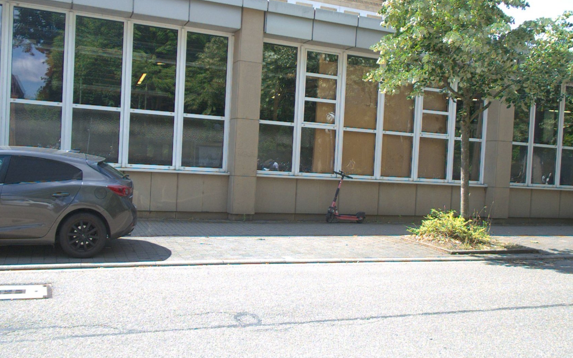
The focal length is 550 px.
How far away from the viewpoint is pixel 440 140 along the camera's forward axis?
50.4 ft

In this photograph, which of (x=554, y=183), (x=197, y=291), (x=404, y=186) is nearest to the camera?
(x=197, y=291)

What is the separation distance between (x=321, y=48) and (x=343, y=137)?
219cm

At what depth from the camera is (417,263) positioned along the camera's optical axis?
370 inches

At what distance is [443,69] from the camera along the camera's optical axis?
988cm

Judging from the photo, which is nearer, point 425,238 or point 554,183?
point 425,238

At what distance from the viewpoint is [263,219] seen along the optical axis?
13118mm

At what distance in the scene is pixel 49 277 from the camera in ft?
22.4

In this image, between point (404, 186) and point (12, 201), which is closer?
point (12, 201)

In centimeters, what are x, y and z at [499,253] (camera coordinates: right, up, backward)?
(410, -136, -1060)

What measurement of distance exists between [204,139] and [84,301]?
23.4ft

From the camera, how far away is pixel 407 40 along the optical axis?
32.8 ft

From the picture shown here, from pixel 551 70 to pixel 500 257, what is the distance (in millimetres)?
3518

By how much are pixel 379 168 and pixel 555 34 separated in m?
5.33

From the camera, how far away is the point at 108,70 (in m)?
29.2

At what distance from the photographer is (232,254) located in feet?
29.2

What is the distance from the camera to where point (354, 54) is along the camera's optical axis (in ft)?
45.8

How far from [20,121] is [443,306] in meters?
8.96

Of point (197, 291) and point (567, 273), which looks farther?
point (567, 273)

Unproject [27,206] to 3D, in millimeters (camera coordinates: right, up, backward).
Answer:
(-3524, -357, -7412)

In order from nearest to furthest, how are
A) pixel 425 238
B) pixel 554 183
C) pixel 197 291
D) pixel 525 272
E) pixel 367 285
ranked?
pixel 197 291 → pixel 367 285 → pixel 525 272 → pixel 425 238 → pixel 554 183

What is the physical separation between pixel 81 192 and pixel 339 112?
7708 mm

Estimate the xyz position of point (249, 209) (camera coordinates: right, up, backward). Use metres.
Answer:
(-0.85, -0.66, -12.55)
